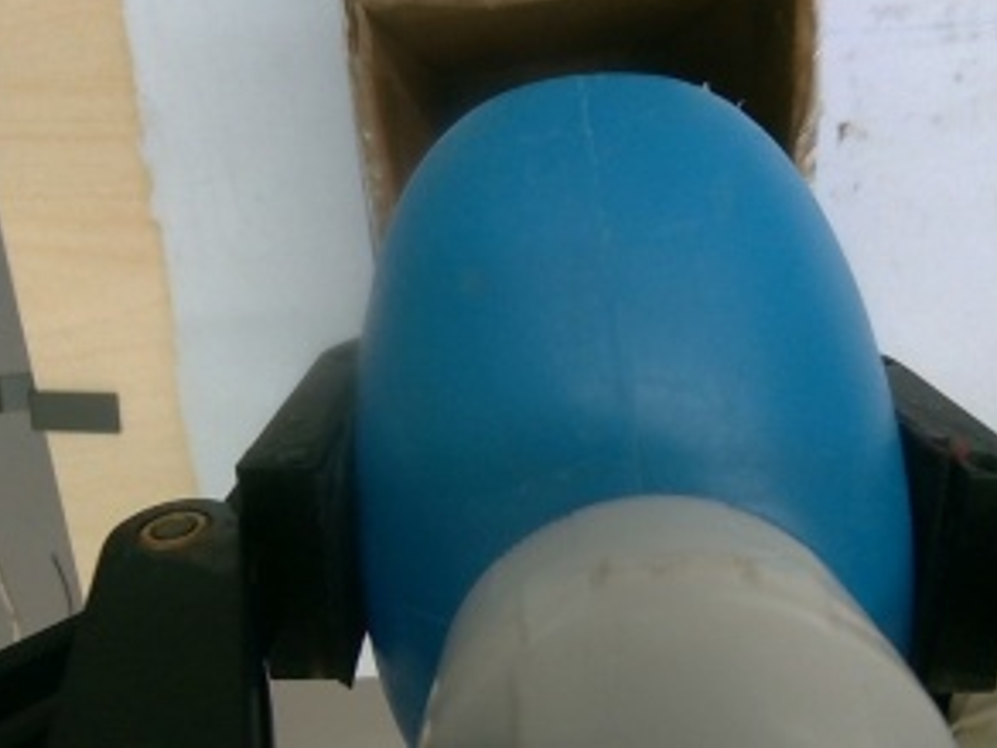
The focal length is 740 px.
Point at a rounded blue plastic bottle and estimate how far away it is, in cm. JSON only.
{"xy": [619, 350], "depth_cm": 7.4}
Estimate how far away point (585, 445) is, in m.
0.071
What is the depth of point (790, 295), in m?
0.081
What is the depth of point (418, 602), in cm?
7.5
